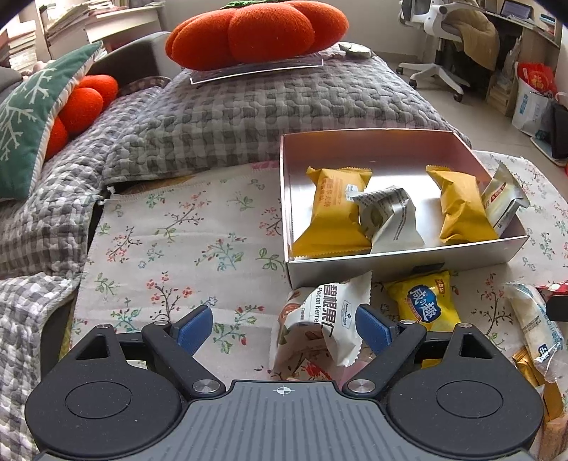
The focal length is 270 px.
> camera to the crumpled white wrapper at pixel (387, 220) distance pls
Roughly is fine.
about 21 cm
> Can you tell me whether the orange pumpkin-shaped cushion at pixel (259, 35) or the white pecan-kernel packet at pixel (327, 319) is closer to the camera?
the white pecan-kernel packet
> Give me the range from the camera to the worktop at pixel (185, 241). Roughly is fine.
about 28 cm
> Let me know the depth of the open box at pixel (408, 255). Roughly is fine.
about 19 cm
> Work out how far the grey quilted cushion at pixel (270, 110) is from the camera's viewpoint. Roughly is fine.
about 33 cm
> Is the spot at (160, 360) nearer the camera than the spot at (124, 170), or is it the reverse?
the spot at (160, 360)
